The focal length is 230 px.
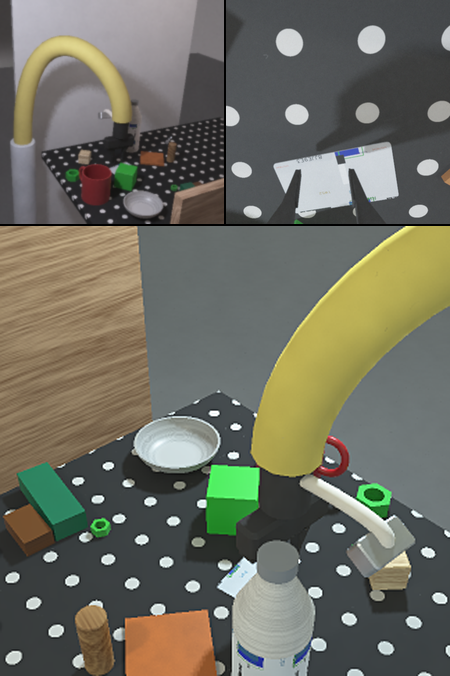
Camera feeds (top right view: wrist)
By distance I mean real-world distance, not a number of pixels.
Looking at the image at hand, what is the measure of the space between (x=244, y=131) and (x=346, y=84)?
0.08 metres

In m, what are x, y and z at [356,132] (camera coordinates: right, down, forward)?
(0.012, 0.014, 0.157)

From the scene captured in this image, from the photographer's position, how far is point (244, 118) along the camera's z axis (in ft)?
0.49

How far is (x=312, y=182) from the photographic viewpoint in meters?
0.18

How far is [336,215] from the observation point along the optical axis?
0.20m

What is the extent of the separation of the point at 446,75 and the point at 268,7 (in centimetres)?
10.8

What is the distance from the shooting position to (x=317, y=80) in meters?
0.14

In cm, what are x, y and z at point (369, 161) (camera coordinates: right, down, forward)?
(2.3, 3.6, 16.8)

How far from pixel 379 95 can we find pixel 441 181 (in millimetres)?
88

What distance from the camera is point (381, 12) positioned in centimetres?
12.4

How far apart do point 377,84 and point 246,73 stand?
8.0 cm

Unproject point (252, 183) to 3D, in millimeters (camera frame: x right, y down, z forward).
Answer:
(-66, 55, 176)

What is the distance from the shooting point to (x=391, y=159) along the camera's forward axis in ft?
0.55

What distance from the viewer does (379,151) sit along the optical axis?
16.4cm

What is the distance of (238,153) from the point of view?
163 mm

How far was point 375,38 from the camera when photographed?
13.0cm
